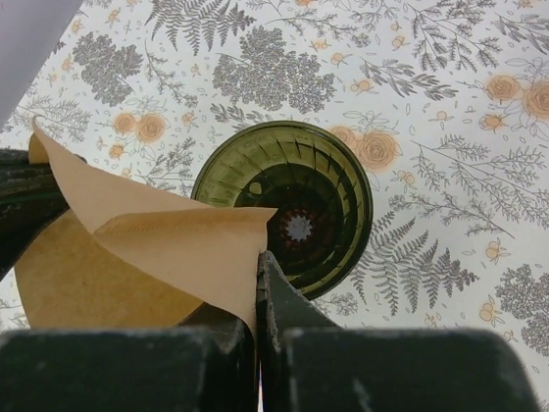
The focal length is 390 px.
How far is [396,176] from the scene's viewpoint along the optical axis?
16.23 inches

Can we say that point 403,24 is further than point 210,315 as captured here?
Yes

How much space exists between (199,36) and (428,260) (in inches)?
15.33

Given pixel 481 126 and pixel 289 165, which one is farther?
pixel 481 126

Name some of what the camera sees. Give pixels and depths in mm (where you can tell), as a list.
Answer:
- filter [175, 253]
- dripper [289, 208]: 280 mm

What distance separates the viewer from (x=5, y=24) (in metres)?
0.538

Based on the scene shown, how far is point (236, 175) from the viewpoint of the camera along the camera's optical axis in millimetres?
248

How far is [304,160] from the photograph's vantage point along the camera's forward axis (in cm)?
24.3

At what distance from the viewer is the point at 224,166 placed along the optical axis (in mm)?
238

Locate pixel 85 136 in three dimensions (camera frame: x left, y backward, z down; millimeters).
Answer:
(255, -510, -93)

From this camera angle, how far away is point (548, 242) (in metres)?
0.370

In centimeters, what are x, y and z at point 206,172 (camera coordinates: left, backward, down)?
(4.1, -23.2, -2.0)

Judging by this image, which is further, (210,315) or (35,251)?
(35,251)

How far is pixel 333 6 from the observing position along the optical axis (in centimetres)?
46.5

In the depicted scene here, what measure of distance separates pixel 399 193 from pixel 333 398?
399 mm

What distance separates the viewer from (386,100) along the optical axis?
1.409 ft

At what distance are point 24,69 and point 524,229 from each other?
2.308 feet

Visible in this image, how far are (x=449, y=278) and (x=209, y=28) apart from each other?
0.412m
